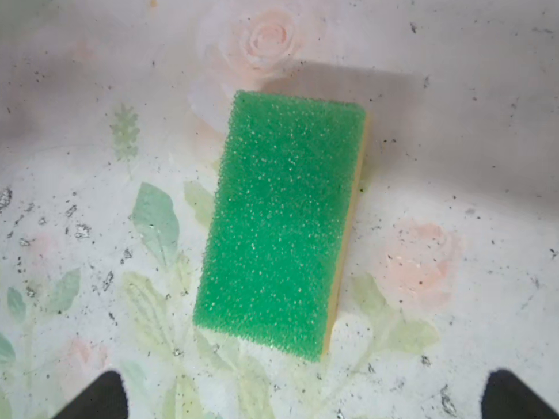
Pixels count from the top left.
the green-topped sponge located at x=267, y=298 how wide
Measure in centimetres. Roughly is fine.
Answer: 7 centimetres
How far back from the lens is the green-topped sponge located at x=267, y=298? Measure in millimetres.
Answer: 188 millimetres
